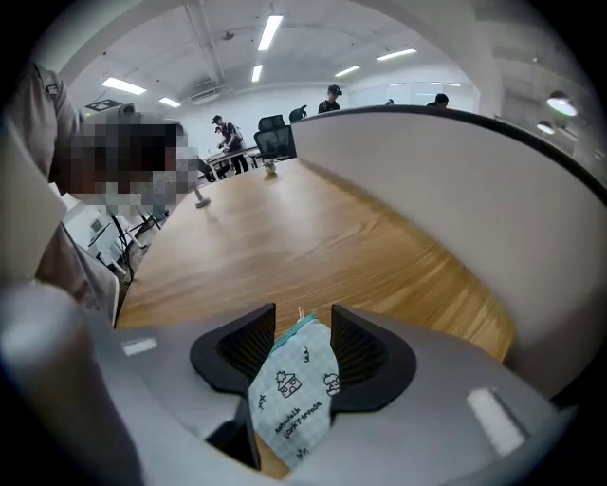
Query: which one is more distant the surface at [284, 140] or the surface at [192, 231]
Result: surface at [284, 140]
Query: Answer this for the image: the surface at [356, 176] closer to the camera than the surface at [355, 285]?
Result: no
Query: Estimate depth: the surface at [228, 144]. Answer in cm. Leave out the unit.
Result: 272.0
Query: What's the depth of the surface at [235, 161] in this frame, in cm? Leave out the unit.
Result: 310.5
